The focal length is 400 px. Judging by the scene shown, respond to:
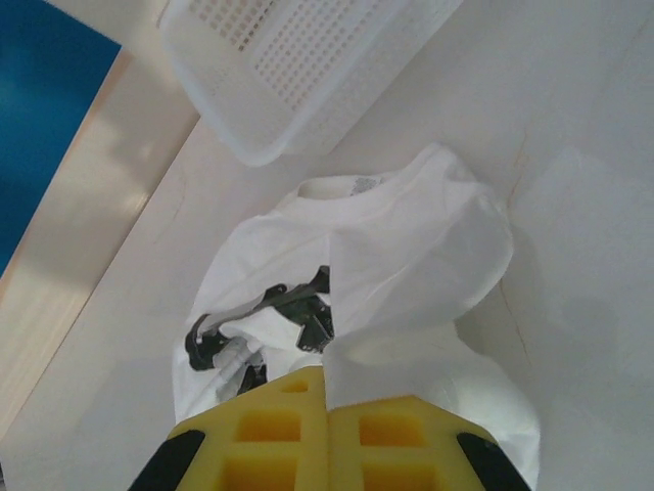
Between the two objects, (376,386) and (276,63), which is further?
(276,63)

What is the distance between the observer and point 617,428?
0.865ft

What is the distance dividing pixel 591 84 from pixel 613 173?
0.072 meters

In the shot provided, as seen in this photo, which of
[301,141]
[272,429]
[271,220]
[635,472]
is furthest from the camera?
[271,220]

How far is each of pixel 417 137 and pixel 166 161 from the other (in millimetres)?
369

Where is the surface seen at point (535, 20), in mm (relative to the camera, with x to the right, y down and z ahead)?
(174, -186, 329)

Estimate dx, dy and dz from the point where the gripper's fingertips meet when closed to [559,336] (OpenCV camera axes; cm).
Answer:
(16.9, 3.2, 19.5)

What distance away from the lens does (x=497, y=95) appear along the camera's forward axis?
0.337m

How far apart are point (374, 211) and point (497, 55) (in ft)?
0.555

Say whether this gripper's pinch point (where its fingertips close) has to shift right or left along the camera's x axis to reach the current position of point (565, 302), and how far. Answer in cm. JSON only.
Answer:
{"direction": "right", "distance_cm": 17.4}

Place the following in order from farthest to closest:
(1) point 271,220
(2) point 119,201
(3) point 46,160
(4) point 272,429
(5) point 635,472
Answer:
(2) point 119,201, (3) point 46,160, (1) point 271,220, (5) point 635,472, (4) point 272,429

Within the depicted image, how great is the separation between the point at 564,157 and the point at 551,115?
3.6cm

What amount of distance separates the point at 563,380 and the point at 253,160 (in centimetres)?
28.9

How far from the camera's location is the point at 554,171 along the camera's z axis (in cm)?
30.6

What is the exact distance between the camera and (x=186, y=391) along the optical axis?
16.35 inches

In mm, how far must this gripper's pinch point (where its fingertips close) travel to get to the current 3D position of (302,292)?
270

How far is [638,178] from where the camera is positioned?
0.277 meters

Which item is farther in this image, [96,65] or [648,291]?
[96,65]

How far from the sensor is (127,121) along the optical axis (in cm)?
49.8

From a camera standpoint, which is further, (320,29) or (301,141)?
(320,29)

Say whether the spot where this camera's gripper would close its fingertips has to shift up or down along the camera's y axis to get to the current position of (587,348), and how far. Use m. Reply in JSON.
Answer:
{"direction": "down", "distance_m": 0.038}

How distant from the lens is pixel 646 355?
26.1cm

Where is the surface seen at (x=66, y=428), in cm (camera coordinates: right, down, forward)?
(-40.2, 28.4, 61.9)

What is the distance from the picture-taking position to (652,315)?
26.2cm

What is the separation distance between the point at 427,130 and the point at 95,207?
448 mm

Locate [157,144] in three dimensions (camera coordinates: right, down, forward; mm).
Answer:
(-228, -137, 544)

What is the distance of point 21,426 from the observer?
27.34 inches
